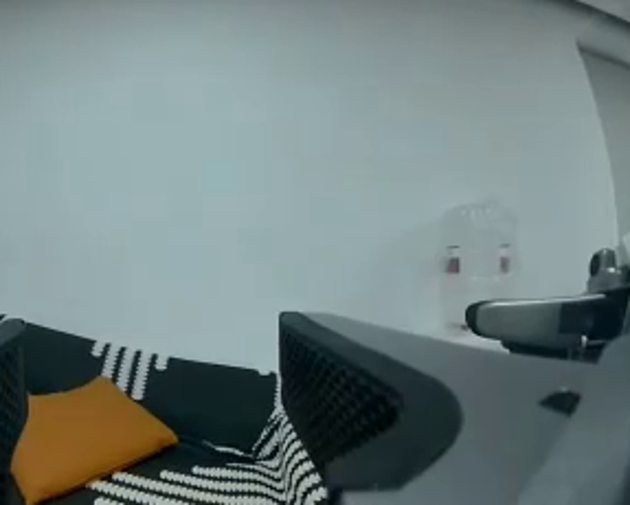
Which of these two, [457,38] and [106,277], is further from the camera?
[457,38]

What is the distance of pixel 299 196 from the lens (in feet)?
4.49

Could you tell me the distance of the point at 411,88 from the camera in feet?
4.95

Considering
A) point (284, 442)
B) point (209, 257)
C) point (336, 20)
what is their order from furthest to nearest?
1. point (336, 20)
2. point (209, 257)
3. point (284, 442)

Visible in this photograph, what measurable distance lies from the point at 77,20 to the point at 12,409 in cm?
194.2

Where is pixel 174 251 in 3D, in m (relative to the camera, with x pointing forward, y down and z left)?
(1.246, 0.013, 0.535)

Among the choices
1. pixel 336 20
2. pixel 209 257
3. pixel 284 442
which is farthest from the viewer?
pixel 336 20

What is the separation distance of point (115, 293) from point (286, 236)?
72.4 cm

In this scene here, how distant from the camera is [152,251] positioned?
1.22 m

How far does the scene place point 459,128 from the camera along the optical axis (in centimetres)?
155.6

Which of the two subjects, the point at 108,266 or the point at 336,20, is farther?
the point at 336,20

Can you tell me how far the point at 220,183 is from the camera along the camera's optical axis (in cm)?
129.3

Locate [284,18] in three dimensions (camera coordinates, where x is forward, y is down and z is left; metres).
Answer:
(1.380, -1.096, 0.060)

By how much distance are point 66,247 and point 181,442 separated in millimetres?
889

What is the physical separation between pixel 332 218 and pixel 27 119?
1492 mm

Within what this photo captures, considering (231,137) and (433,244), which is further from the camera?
(433,244)

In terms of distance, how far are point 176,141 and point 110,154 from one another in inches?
11.94

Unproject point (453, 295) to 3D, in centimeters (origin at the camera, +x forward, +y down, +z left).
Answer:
(139.0, 17.0, -52.7)

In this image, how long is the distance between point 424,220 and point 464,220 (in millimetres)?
188

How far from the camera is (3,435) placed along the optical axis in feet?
0.18

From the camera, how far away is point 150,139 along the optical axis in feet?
4.01

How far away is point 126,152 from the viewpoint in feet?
3.92

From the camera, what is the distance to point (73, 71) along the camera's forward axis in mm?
1119
